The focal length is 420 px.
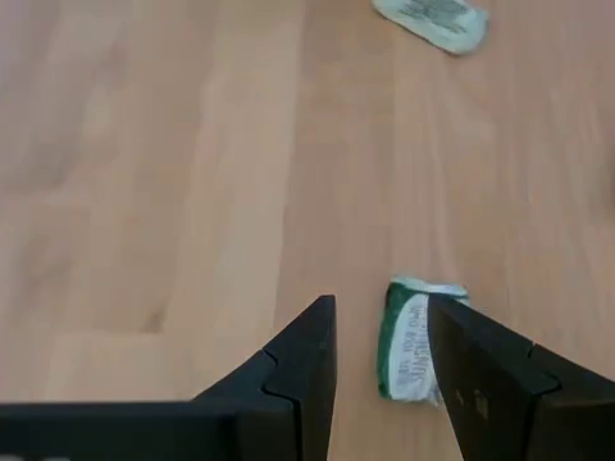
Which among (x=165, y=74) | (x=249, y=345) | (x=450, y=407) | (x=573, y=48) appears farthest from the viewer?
(x=165, y=74)

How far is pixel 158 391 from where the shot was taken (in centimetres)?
17.0

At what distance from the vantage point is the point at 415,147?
18.8 cm

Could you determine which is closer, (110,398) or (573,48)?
(110,398)

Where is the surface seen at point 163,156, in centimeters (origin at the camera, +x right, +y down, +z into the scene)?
(-7.0, -3.6, 20.9)

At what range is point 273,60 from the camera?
0.219 m

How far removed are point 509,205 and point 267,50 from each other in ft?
0.478

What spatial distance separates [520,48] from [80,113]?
0.228m

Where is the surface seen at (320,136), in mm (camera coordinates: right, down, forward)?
(7, -45, 199)

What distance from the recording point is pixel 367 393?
15.6cm

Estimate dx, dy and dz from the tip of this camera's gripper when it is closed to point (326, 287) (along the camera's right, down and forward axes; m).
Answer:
(-0.011, 0.004, 0.065)

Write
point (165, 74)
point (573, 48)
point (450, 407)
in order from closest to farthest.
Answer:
1. point (450, 407)
2. point (573, 48)
3. point (165, 74)

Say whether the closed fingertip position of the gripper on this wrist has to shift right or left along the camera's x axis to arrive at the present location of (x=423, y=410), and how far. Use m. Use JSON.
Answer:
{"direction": "right", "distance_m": 0.025}

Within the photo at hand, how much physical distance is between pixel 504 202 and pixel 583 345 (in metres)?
0.064

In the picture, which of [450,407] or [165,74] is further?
[165,74]

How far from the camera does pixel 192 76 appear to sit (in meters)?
0.224

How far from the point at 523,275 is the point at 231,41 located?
7.40 inches

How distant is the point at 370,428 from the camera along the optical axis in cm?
15.2

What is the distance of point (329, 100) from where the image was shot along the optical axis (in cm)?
20.5

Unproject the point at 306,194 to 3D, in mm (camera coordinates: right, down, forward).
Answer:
(0, -17, 189)

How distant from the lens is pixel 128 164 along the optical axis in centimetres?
21.0

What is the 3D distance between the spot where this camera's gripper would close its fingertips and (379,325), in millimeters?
60

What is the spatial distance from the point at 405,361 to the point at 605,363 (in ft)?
0.246

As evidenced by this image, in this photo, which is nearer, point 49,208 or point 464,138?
point 464,138

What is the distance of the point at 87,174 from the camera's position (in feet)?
0.697

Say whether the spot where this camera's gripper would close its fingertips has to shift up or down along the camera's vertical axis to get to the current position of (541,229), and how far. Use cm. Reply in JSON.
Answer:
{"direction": "up", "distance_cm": 2.1}
